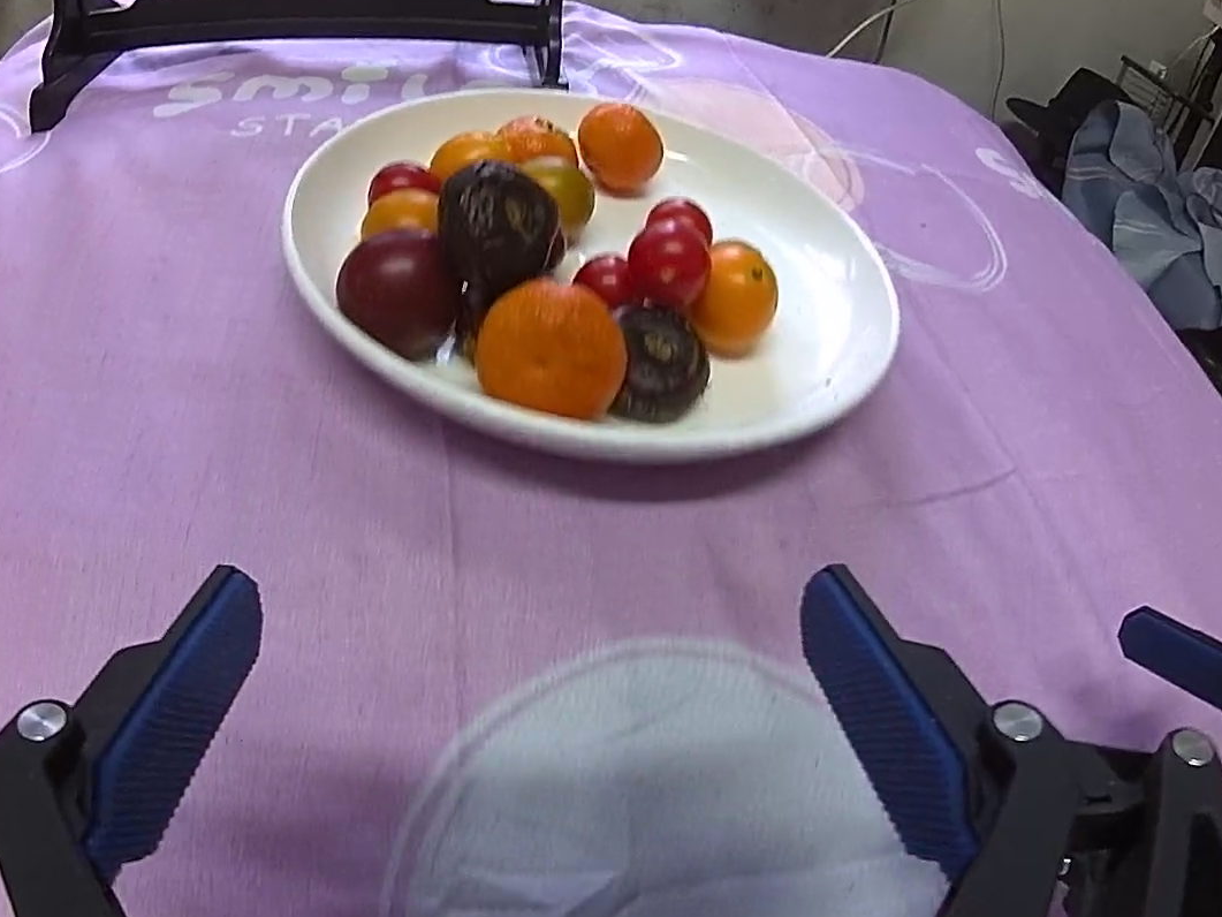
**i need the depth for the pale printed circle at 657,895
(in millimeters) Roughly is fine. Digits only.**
136

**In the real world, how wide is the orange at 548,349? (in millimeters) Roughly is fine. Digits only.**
43

